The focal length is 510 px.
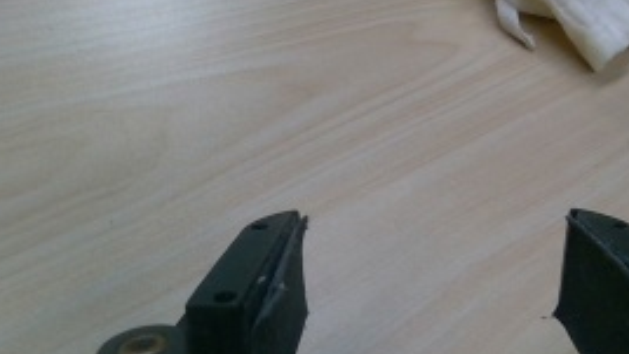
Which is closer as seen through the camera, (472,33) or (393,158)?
(393,158)

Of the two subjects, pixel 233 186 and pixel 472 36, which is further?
pixel 472 36

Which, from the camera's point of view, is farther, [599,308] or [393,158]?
[393,158]

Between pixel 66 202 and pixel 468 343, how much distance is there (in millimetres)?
128

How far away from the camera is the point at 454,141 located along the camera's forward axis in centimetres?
20.1

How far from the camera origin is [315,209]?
17.2 centimetres

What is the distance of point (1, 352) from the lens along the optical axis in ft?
0.44

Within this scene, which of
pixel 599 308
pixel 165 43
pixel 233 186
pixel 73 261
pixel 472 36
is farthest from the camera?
pixel 472 36

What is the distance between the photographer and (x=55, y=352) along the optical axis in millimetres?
136

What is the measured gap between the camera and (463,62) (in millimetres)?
233

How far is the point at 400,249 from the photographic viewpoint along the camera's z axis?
16.7 cm

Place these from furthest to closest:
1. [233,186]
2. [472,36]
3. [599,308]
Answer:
[472,36] → [233,186] → [599,308]

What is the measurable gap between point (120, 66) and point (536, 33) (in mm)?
196

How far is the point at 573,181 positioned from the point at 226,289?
17.1cm

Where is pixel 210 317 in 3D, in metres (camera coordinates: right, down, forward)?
(-0.014, 0.019, 0.071)

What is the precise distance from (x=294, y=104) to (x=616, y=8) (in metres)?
0.16

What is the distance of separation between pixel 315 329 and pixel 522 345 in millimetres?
66

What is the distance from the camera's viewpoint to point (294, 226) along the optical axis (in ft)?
0.33

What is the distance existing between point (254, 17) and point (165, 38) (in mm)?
39

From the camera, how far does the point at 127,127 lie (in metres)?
0.18

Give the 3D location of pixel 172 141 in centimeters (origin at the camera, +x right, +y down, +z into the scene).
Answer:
(-4.7, -1.1, 18.1)

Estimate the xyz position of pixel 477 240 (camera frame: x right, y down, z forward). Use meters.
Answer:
(0.058, 0.022, 0.173)

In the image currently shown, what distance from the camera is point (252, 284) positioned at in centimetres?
7.6
